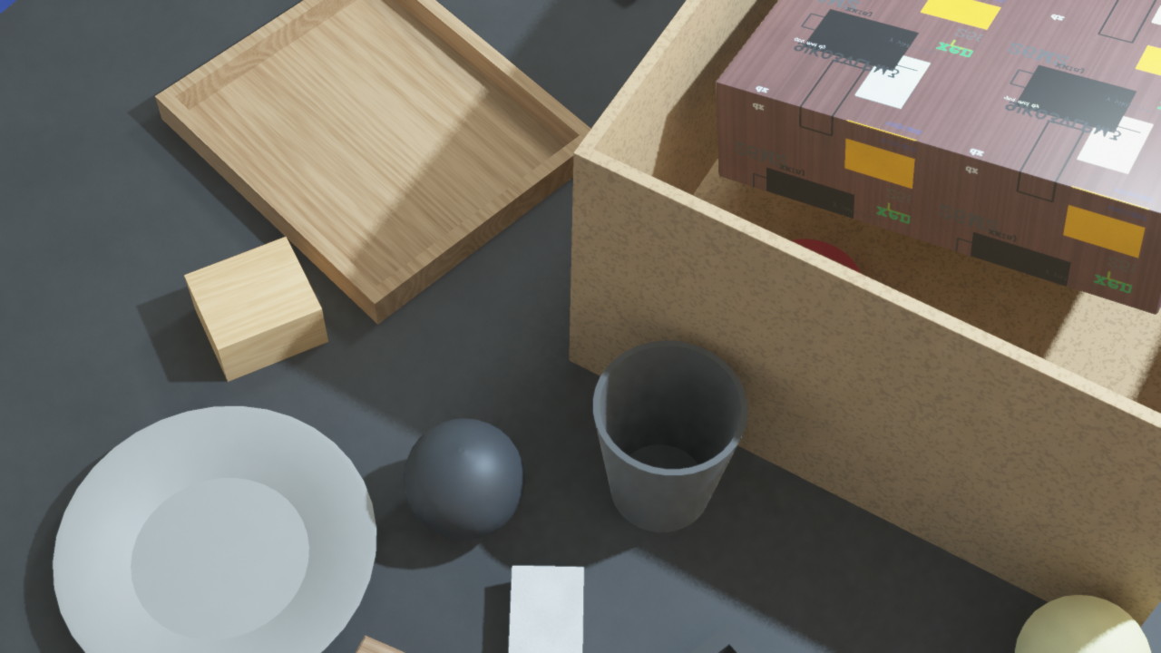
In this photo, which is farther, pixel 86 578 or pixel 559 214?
pixel 559 214

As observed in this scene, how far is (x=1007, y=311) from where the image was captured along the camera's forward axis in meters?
0.88

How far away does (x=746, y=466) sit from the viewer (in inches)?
32.92

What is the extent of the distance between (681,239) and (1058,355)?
0.818ft

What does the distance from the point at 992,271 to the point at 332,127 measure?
14.38 inches

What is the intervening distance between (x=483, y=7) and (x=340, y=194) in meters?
0.16

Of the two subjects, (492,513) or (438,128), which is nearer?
(492,513)

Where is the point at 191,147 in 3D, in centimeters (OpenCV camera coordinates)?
(-21.3, -9.8, 93.5)

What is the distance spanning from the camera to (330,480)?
2.669 ft

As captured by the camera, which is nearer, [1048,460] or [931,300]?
[1048,460]

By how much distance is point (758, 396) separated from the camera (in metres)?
0.80

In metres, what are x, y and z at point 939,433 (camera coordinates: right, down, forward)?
(0.156, 0.047, 0.741)

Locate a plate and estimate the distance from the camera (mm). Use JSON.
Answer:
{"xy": [216, 539], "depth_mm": 806}

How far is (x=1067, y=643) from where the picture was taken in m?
0.73

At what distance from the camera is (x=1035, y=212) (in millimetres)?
734

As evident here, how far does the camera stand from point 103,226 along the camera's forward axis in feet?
2.97

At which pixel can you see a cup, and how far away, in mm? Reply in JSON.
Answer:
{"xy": [667, 429], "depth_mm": 827}

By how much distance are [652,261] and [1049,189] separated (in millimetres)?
172

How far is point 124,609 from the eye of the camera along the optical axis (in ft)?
2.57
